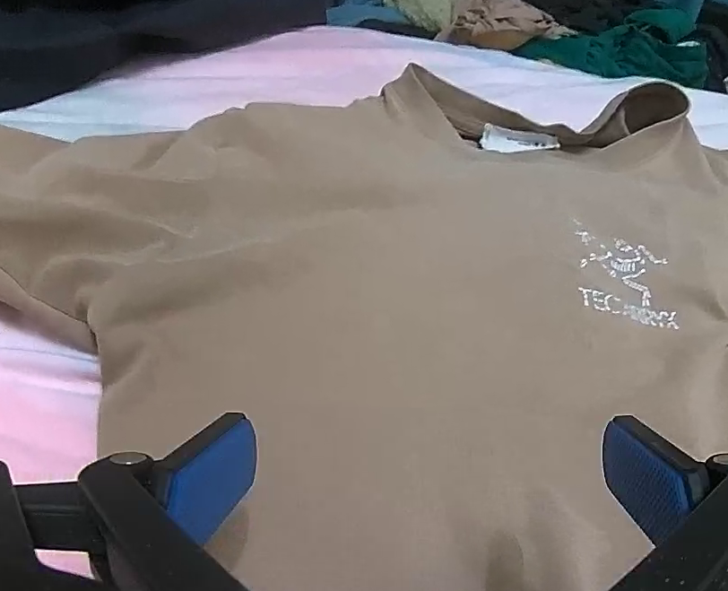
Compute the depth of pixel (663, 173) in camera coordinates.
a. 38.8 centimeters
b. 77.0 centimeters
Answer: a.
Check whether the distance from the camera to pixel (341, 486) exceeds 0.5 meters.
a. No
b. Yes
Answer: a.
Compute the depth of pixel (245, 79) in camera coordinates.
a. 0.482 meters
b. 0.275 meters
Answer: a.
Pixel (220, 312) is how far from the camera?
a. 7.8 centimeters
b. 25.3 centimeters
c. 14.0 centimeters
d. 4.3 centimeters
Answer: b.
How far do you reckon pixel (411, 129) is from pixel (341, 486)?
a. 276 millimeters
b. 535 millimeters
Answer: a.
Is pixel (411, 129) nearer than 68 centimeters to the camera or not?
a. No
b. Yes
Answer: b.
